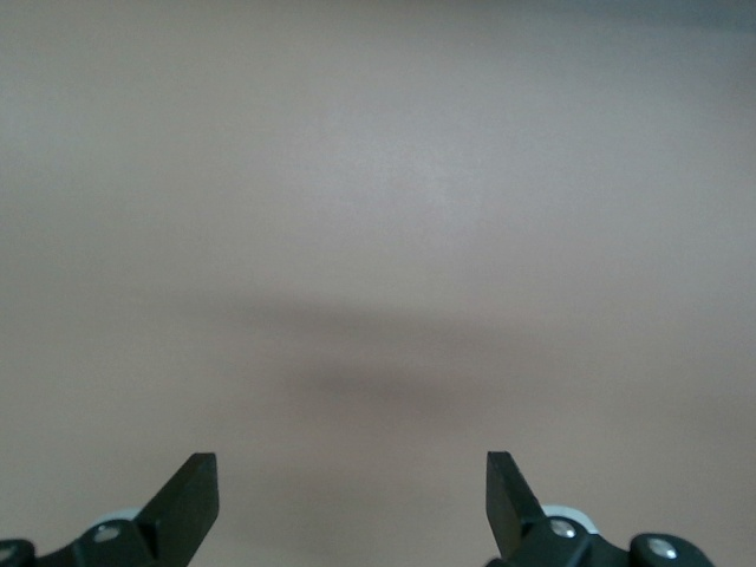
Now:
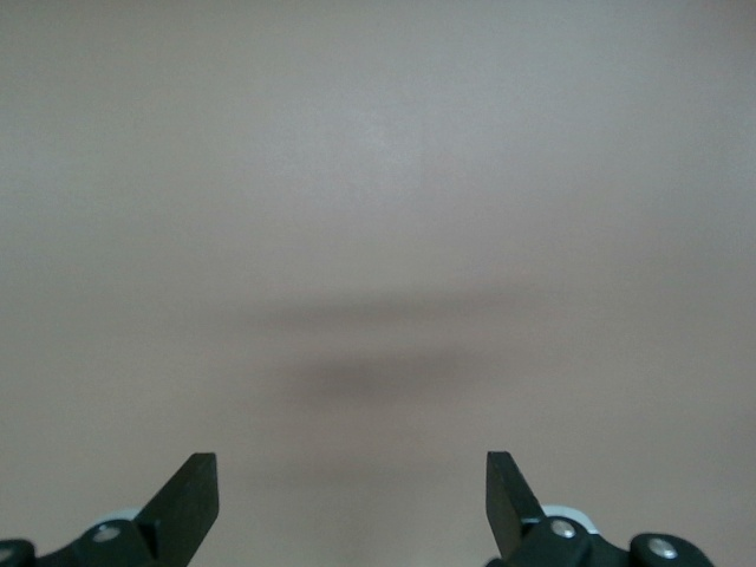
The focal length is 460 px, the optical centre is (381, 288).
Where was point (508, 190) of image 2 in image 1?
[553, 265]
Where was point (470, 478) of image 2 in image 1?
[466, 544]
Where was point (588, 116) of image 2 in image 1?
[643, 208]
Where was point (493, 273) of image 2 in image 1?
[524, 343]
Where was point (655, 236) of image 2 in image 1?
[689, 335]
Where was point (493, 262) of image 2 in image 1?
[526, 332]
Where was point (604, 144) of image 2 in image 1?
[654, 237]
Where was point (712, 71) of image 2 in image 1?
out of view
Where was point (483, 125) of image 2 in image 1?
[540, 199]
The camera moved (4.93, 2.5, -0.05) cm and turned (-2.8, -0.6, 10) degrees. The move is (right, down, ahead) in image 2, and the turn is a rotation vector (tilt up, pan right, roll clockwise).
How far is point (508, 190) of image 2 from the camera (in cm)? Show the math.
Same point in image 1: (553, 265)
Lens distortion: small
Without the rotation = (553, 265) rotated by (2.8, 0.6, -10) degrees = (551, 212)
Disparity in x = 551 − 508 = 43 px
Pixels from centre = 551 − 381 = 170 px
Depth = (focal length × move right − pixels from centre × move ahead) ÷ disparity = (460 × 4.93 − 170 × (-0.05)) ÷ 43 = (2267.8 − (-8.5)) ÷ 43 = 2276.3 ÷ 43 = 52.9 cm
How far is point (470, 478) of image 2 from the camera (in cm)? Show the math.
Same point in image 1: (466, 544)
Lens distortion: small
Without the rotation = (466, 544) rotated by (2.8, 0.6, -10) degrees = (509, 498)
Disparity in x = 509 − 470 = 39 px
Pixels from centre = 509 − 381 = 128 px
Depth = (focal length × move right − pixels from centre × move ahead) ÷ disparity = (460 × 4.93 − 128 × (-0.05)) ÷ 39 = (2267.8 − (-6.4)) ÷ 39 = 2274.2 ÷ 39 = 58.3 cm
